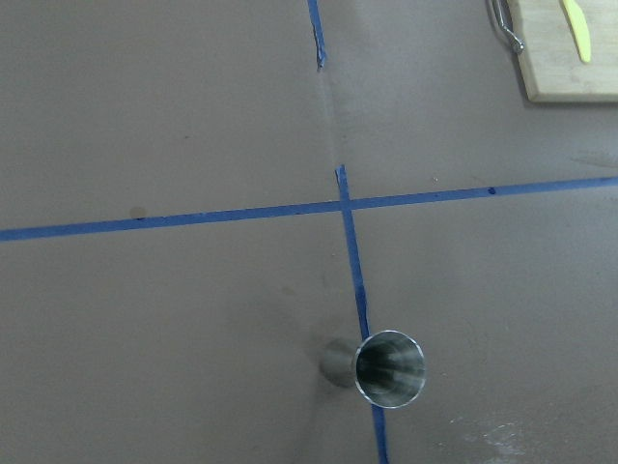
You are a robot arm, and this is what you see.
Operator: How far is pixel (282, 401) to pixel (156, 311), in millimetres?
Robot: 130 mm
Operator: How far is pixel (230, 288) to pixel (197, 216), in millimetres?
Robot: 72 mm
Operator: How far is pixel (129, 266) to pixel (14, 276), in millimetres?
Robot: 90 mm
